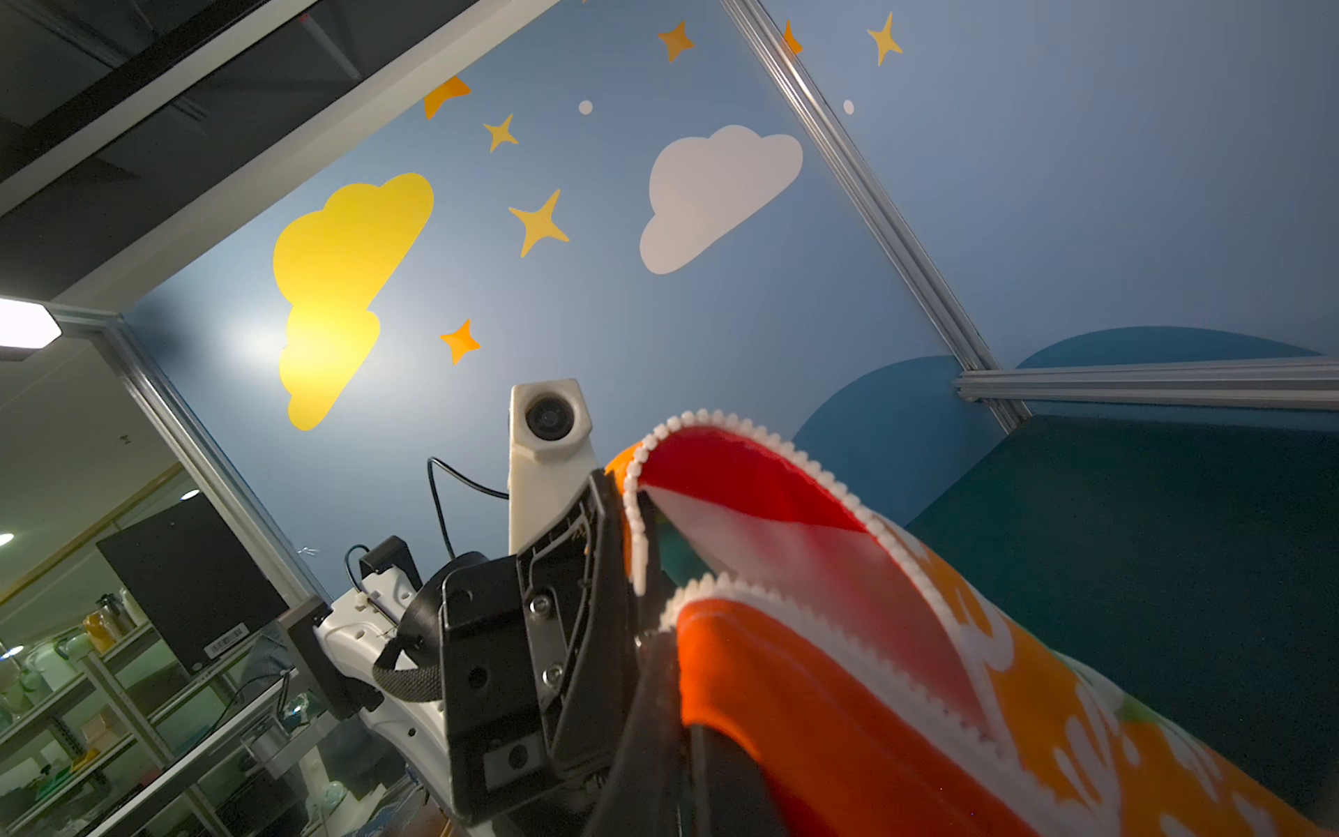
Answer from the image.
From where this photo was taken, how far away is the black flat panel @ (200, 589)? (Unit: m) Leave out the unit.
0.734
